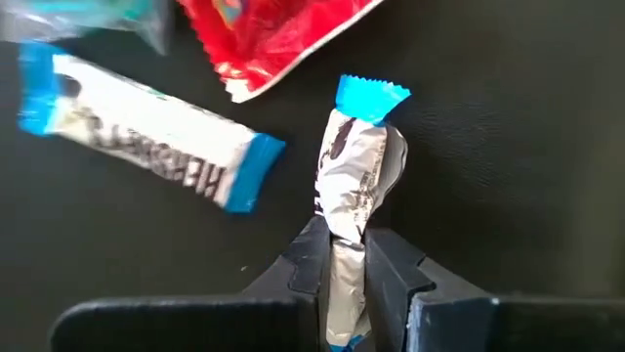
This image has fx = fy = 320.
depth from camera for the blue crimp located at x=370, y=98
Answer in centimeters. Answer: I'd say 9.8cm.
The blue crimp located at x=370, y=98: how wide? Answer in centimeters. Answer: Close to 1.3cm.
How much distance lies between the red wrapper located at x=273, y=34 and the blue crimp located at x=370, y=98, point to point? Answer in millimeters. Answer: It's about 37mm.
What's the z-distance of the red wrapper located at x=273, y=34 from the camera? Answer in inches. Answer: Roughly 3.9in from the viewpoint.
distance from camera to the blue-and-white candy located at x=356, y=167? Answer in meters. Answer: The depth is 0.095m.
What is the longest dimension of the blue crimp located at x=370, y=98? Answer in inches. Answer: 0.7in, roughly.
